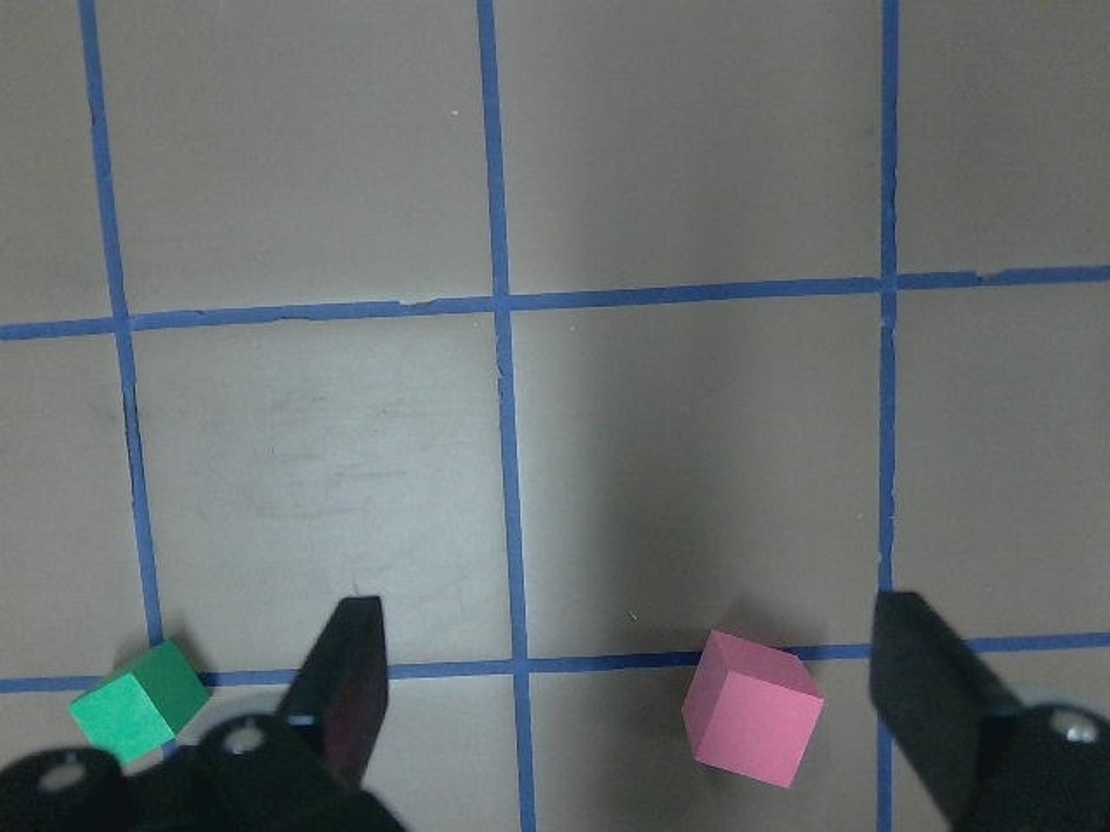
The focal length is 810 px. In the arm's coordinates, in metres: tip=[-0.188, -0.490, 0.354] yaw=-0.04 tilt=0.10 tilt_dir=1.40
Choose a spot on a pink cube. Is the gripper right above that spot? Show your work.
Pink cube: pixel (750, 720)
Spot straight below the gripper: (593, 414)
Gap right in the picture ≈ 0.089 m
Gap up in the picture ≈ -0.174 m
Picture right, in the arm's axes = (cos(yaw), sin(yaw)) = (cos(-0.04), sin(-0.04)) = (0.999, -0.040)
Picture up, in the arm's axes = (-sin(yaw), cos(yaw)) = (0.040, 0.999)
Move = gap right × picture right + gap up × picture up = 0.089 × (0.999, -0.040) + (-0.174) × (0.040, 0.999) = (0.082, -0.177) m
Target = tip + move = (-0.188, -0.490) + (0.082, -0.177) = (-0.106, -0.667) m
Distance to move = √(0.082² + (-0.177)²) = 0.195 m
Lined up (within 0.02 m)? 0.195 ≥ 0.02, so no
